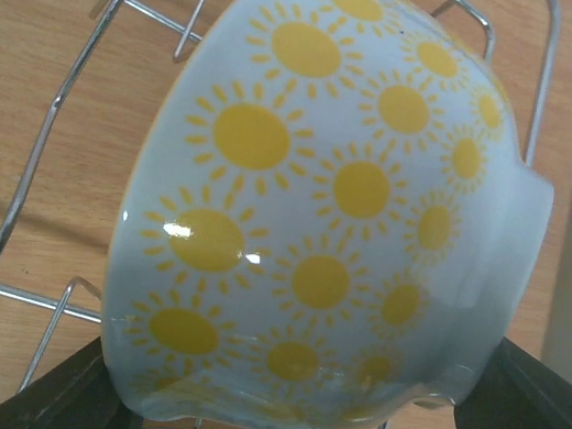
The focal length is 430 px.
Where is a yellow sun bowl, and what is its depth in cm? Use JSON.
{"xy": [320, 205], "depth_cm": 6.3}
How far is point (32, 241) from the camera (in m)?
0.162
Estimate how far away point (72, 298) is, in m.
0.166
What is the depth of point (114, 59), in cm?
17.9
